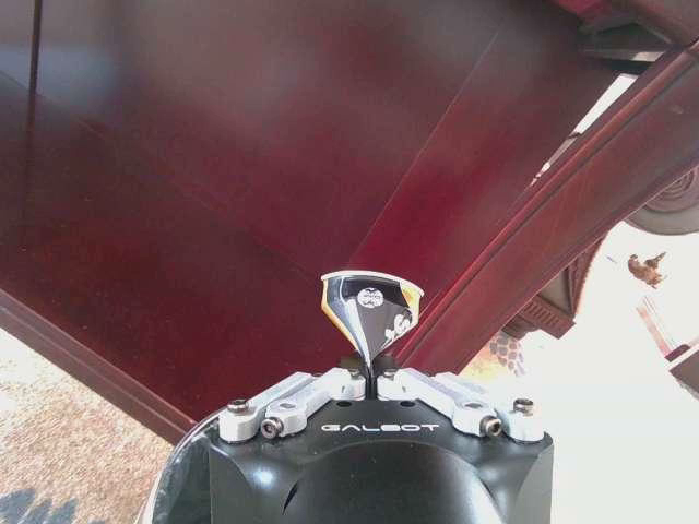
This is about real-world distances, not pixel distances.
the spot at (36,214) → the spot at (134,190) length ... 0.185 m
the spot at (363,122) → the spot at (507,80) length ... 0.242 m
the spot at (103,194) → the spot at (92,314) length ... 0.295 m
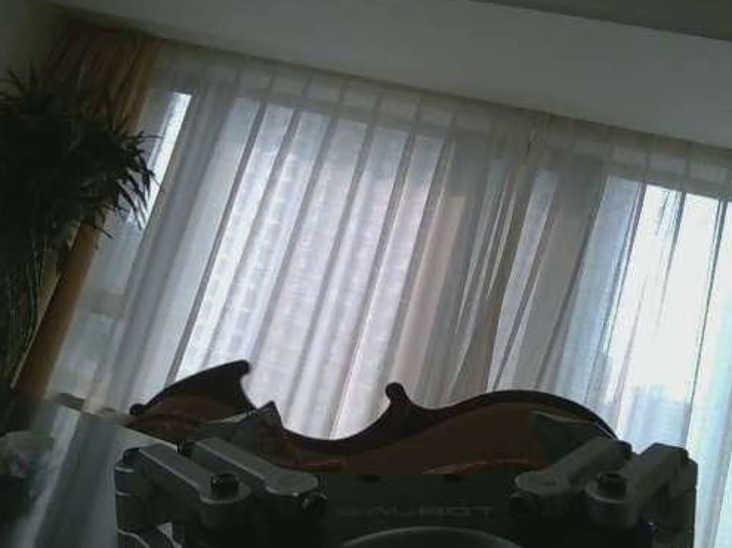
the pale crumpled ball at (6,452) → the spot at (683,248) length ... 2.697 m
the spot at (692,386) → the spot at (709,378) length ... 0.073 m
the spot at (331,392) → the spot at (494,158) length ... 1.325 m
